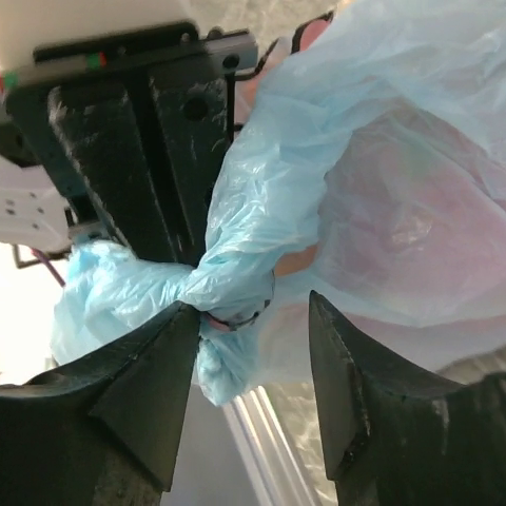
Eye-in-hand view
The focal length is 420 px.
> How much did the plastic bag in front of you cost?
I can't tell the bag's price from this photo.
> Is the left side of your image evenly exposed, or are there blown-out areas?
There's a blown-out white area on the left.
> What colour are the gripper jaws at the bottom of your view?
Black or very dark grey.
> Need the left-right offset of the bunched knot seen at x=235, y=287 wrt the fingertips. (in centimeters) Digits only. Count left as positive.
+0.4
